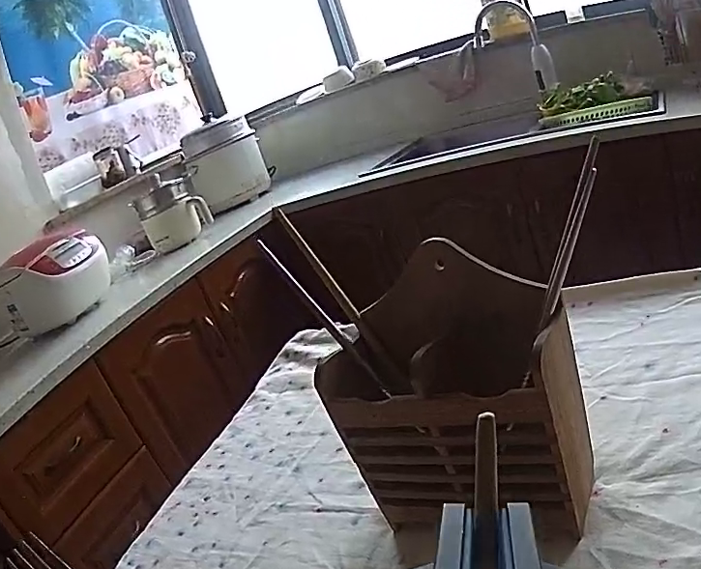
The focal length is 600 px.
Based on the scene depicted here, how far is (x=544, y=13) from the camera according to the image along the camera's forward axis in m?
1.786

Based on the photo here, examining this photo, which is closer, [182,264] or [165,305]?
[165,305]

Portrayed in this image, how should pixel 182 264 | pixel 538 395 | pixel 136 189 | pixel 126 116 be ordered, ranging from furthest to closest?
1. pixel 126 116
2. pixel 136 189
3. pixel 182 264
4. pixel 538 395

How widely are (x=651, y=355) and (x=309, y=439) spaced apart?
1.097ft

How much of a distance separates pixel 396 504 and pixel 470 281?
16.4 centimetres

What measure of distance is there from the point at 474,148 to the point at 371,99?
749 mm

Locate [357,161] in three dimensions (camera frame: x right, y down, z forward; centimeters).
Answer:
(1.3, -41.0, 197.3)

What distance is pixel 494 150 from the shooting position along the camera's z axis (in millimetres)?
1359

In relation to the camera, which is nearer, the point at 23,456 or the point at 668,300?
the point at 668,300

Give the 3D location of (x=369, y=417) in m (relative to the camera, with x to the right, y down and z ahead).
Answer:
(0.011, 0.083, 0.366)

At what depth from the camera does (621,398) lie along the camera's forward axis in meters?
0.441

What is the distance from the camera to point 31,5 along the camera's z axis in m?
1.802

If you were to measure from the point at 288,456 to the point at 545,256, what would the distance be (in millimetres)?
1049

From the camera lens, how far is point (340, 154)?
7.282 feet

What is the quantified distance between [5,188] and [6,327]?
0.420 metres

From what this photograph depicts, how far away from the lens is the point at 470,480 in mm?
351

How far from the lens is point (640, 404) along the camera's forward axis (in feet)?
1.387

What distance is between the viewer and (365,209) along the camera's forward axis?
159.6 centimetres

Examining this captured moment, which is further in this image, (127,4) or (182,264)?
(127,4)

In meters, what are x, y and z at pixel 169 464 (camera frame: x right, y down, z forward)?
(-0.436, 0.399, 1.306)

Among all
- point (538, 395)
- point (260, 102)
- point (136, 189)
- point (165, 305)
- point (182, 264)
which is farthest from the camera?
point (260, 102)

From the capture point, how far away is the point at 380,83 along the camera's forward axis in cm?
203.3

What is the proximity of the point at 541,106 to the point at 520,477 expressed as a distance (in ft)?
4.399
